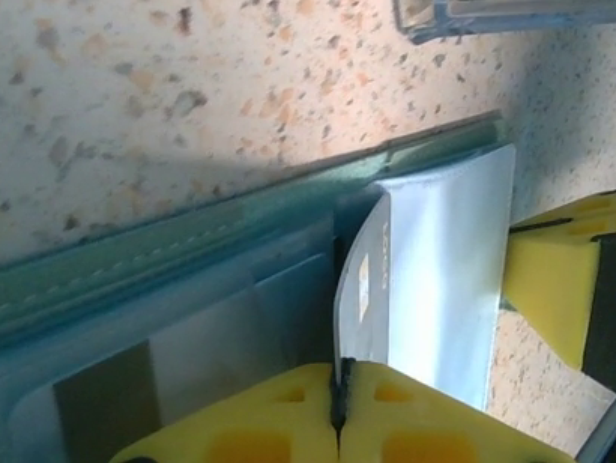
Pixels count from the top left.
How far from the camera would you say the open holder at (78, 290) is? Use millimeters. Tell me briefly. The depth is 82 millimeters.
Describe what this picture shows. Yellow gripper fingers hold a pale card at an open teal holder with clear pockets, which lies on a speckled surface with another yellow gripper at the right.
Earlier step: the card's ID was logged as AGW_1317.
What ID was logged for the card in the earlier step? The card's ID was logged as AGW_1317.
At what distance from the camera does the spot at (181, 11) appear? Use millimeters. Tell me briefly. The spot at (181, 11) sits about 83 millimeters away.
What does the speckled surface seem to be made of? It looks like terrazzo or a similar speckled stone material.
